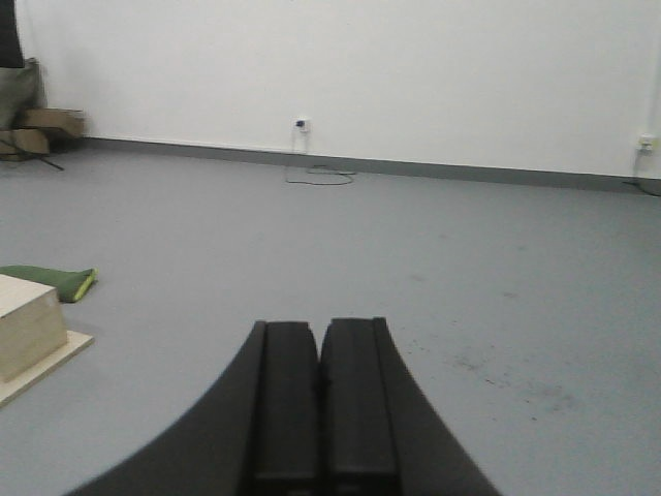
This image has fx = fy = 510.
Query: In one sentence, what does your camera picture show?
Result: It shows a black two-fingered gripper facing a wide grey floor and a white wall, with a pale wooden object and some brown boxes off to the left.
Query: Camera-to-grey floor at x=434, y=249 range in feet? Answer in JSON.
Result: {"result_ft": 7.5}
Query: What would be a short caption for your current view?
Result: Gripper over a mostly bare grey floor
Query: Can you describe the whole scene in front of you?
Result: I see a mostly empty room with a smooth grey floor, marked by a few dark smudges, and a plain white wall at the back with sockets and black cables. On the left there is a pale wooden block-like object on a flat board, with something green with a yellow-green edge behind it, and brown boxes further back. My dark gripper fingers reach in from the bottom of the view.
